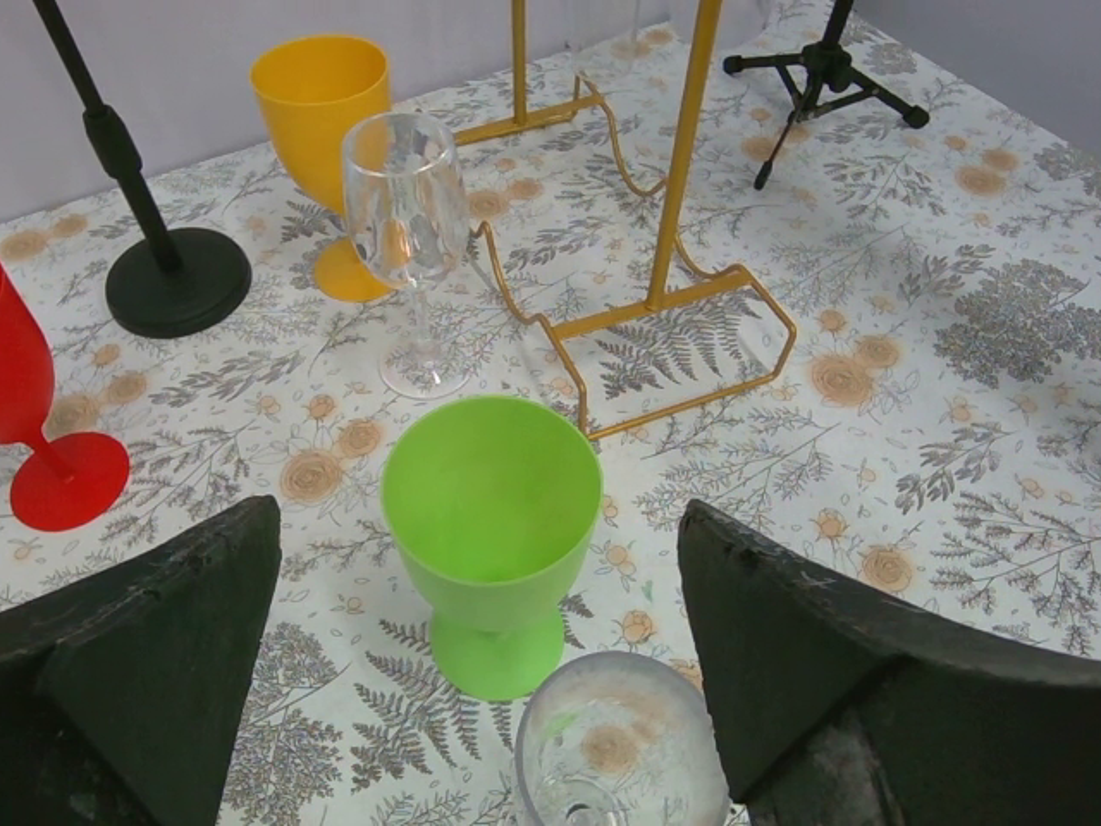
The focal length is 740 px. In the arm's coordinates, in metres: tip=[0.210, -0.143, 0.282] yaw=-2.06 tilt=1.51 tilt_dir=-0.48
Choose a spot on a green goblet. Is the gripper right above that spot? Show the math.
Green goblet: at (492, 472)
Where the gripper would land: (491, 782)
Offset right in the picture ≈ 0.003 m
Offset up in the picture ≈ 0.103 m
Picture right, in the arm's axes = (cos(yaw), sin(yaw)) = (cos(-2.06), sin(-2.06)) = (-0.470, -0.883)
Picture up, in the arm's axes = (-sin(yaw), cos(yaw)) = (0.883, -0.470)
Move = offset right · picture right + offset up · picture up = 0.003 · (-0.470, -0.883) + 0.103 · (0.883, -0.470) = (0.090, -0.051) m
Target = tip + move = (0.210, -0.143) + (0.090, -0.051) = (0.300, -0.194) m
Length of the move = √(0.090² + (-0.051)²) = 0.103 m
Lined up (within 0.02 m)? 0.103 ≥ 0.02, so no
